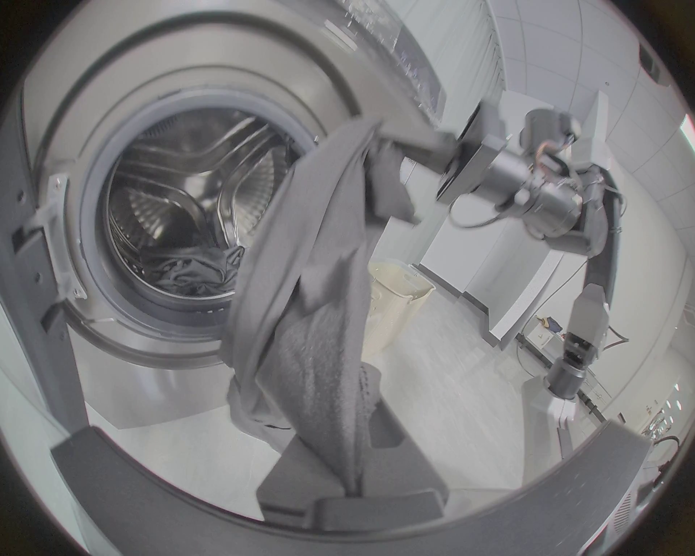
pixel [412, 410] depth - 24.1 inches.
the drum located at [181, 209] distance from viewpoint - 13.0 inches.
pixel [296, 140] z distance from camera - 6.8 inches.
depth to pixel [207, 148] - 11.5 inches.
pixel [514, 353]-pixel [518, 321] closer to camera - Pixel [518, 321].
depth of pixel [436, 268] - 92.0 inches.
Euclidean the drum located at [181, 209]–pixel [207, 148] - 5.9 inches.
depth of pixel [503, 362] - 48.3 inches.
